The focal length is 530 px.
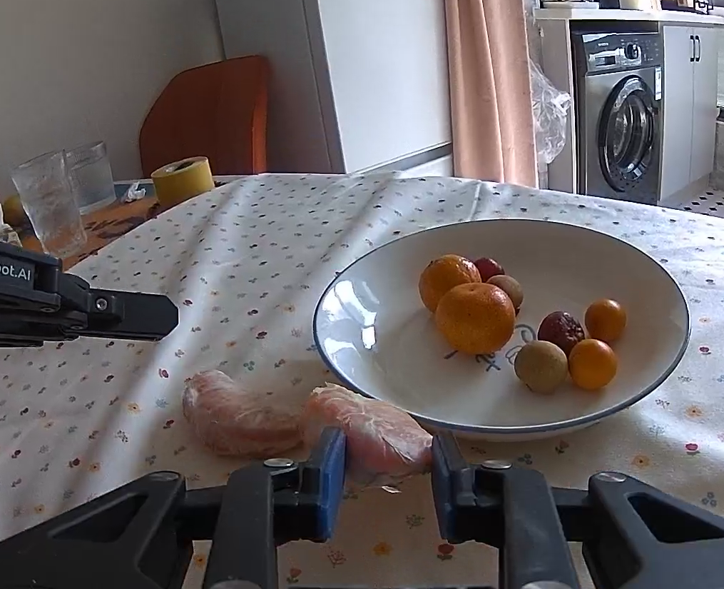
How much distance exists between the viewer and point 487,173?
1.334m

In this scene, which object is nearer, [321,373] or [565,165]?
[321,373]

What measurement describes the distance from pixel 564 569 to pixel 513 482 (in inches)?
1.09

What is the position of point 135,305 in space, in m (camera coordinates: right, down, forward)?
(-0.093, 0.004, 0.205)

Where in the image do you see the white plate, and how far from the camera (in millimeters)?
[370,341], 313 millimeters

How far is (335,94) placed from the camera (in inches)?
42.73

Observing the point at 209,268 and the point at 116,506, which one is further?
the point at 209,268

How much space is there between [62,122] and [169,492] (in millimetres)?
1479

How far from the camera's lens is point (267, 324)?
14.33 inches

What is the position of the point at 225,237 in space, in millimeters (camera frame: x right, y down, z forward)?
(-136, -57, 519)

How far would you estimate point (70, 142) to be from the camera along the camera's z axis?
1262mm

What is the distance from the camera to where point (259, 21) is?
118.5 cm

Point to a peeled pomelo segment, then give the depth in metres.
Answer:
(377, 427), 0.133 metres

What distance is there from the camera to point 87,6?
115.6cm

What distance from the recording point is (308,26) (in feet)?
3.405

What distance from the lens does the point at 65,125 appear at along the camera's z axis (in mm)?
1237

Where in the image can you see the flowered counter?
(91, 412)

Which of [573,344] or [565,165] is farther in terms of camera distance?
[565,165]

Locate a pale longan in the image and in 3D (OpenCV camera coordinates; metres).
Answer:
(541, 368), at (0.089, 0.037, 0.252)

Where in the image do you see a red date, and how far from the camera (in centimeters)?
(561, 329), 27.1 centimeters

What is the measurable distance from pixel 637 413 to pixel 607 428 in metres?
0.020

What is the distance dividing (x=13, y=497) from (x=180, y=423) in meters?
0.120
